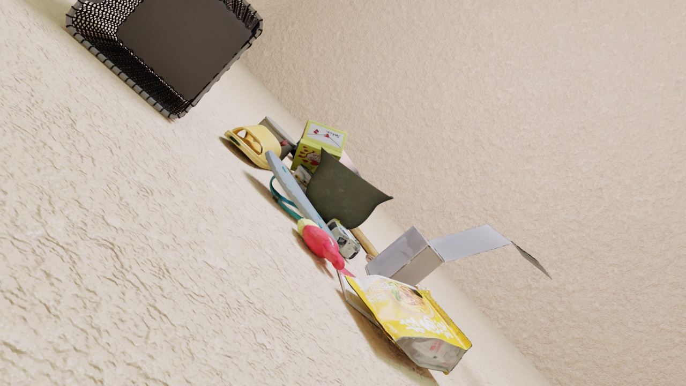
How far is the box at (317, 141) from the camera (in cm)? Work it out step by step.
Edges: (326, 125), (312, 172)
Physical size across the line of sight ≈ 13.9 cm
Size in the image = sqrt((326 - 312)^2 + (172 - 125)^2) = 49 px
Focal length ≈ 490 px
Depth = focal length * physical size / size in the image = 490 * 13.9 / 49 = 139.0 cm
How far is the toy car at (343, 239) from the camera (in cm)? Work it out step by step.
Edges: (333, 218), (353, 258)
Physical size across the line of sight ≈ 10.2 cm
Size in the image = sqrt((353 - 333)^2 + (258 - 218)^2) = 45 px
Depth = focal length * physical size / size in the image = 490 * 10.2 / 45 = 111.1 cm
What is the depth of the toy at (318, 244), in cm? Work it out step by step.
Edges: (296, 223), (344, 264)
Physical size across the line of sight ≈ 12.1 cm
Size in the image = sqrt((344 - 296)^2 + (264 - 223)^2) = 63 px
Depth = focal length * physical size / size in the image = 490 * 12.1 / 63 = 94.1 cm
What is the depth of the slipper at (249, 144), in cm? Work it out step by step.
Edges: (228, 130), (270, 169)
Physical size across the line of sight ≈ 14.0 cm
Size in the image = sqrt((270 - 228)^2 + (169 - 130)^2) = 57 px
Depth = focal length * physical size / size in the image = 490 * 14.0 / 57 = 120.4 cm
